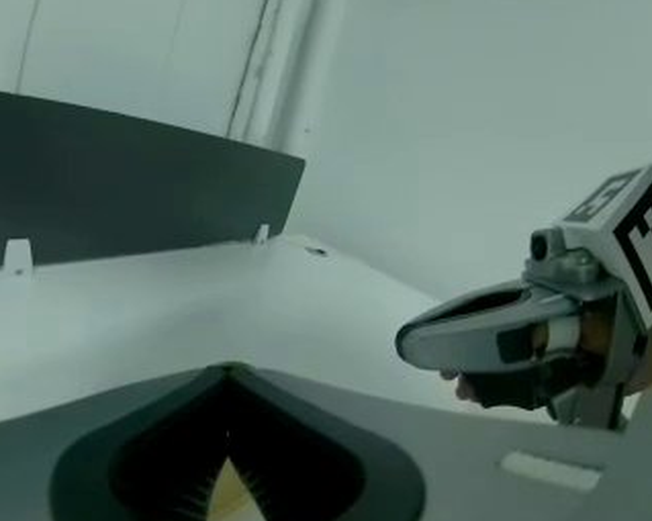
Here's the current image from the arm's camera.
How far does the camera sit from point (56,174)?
286 millimetres.
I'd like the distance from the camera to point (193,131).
461 millimetres.
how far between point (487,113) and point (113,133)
952 millimetres.
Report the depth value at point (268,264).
724 millimetres.
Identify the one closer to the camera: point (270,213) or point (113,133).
Point (113,133).
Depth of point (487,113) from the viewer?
840 millimetres.
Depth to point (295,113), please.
840 millimetres.
